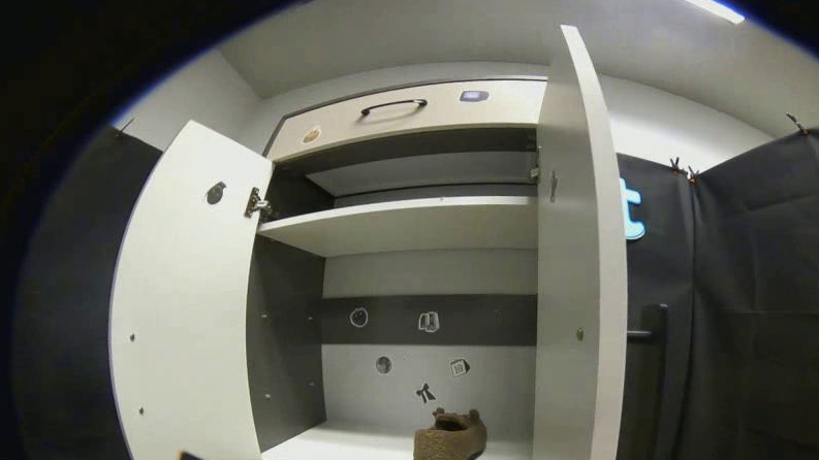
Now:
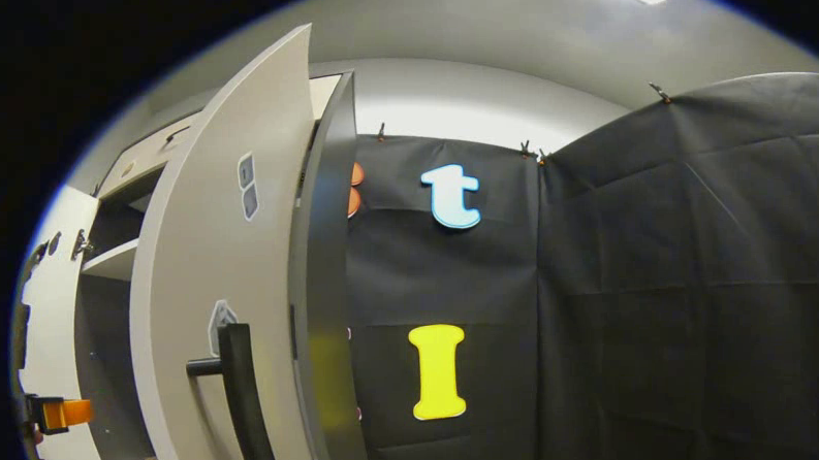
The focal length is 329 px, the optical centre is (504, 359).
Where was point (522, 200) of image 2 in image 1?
[678, 216]
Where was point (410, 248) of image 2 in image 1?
hidden
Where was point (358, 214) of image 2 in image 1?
hidden
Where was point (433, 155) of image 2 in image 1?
hidden
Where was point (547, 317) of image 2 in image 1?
[701, 330]
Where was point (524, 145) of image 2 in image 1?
[674, 162]
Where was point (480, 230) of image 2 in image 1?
[644, 243]
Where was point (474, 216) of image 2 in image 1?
[639, 228]
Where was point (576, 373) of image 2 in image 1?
[724, 387]
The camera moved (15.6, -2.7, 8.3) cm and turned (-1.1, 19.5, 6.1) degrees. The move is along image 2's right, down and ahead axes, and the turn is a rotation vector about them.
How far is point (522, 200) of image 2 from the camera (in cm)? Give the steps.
In image 1: (678, 216)
Lens distortion: too large to triangulate
Depth: about 108.3 cm
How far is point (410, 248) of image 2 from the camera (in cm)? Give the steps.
In image 1: hidden, so can't triangulate
Depth: about 94.0 cm
